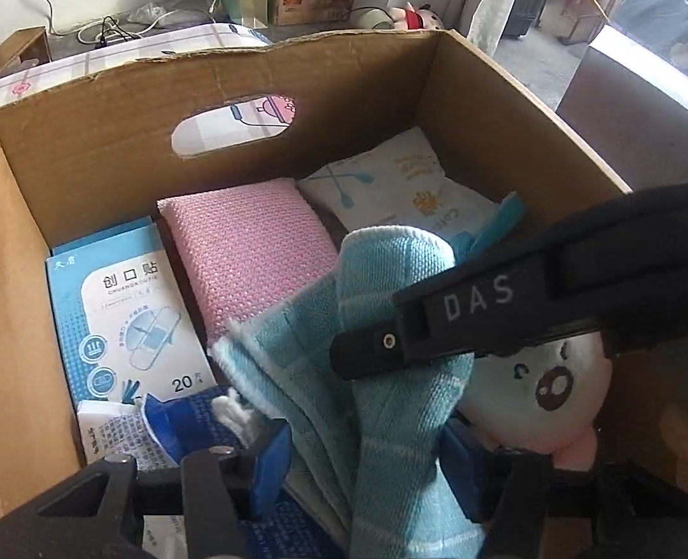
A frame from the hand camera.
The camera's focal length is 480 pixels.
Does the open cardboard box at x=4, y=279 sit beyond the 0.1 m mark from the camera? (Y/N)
Y
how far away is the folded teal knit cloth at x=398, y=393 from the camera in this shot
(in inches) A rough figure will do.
Around 6 in.
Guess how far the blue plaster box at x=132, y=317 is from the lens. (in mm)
Close to 217 mm.
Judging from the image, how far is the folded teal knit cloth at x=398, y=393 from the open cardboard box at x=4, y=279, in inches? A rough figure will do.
Close to 6 in.
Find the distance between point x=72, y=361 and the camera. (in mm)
Estimated at 197 mm.
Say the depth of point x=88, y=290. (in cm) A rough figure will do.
Approximately 22 cm.
